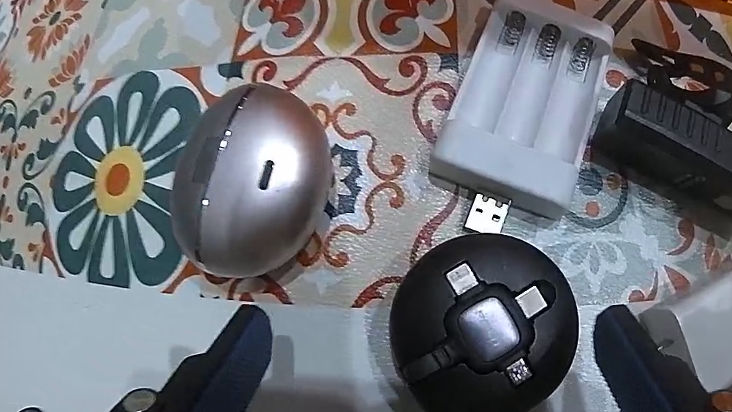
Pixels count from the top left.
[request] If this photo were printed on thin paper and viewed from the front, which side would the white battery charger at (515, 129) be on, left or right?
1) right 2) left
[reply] 1
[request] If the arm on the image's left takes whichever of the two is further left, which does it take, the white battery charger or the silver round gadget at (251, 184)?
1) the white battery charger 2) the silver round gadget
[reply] 2
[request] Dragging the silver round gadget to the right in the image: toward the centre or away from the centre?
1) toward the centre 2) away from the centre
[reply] 1
